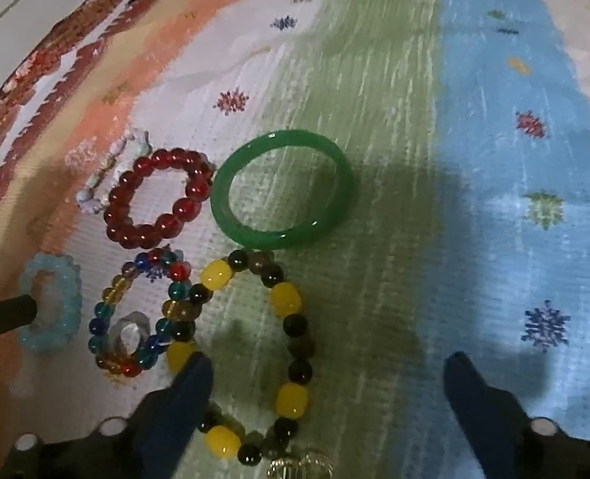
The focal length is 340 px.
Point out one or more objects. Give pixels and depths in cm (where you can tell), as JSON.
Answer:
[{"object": "yellow-and-dark bracelet", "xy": [295, 299]}, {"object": "green bangle", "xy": [283, 196]}, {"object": "striped cloth", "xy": [526, 160], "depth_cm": 14.8}, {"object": "small clear ring charm", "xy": [300, 474]}]

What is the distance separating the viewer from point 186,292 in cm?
15.4

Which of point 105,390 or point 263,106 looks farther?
point 263,106

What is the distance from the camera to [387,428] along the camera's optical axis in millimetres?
110

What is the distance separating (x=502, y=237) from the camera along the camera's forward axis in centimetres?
13.4

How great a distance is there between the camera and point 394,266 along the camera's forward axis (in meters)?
0.140

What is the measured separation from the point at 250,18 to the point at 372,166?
0.228 meters

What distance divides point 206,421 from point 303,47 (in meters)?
0.252

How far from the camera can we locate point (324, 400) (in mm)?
121

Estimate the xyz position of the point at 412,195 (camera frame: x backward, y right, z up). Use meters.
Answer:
(-0.155, 0.055, 0.022)

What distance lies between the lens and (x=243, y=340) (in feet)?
0.460

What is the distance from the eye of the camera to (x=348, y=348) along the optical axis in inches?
5.07

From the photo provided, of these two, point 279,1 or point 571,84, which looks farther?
point 279,1

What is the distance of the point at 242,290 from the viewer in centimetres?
15.1

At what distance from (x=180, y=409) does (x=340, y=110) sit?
175 millimetres

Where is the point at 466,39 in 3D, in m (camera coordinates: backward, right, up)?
(-0.207, 0.126, 0.160)

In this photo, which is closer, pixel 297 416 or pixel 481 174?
pixel 297 416

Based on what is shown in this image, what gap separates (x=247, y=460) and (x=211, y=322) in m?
0.062
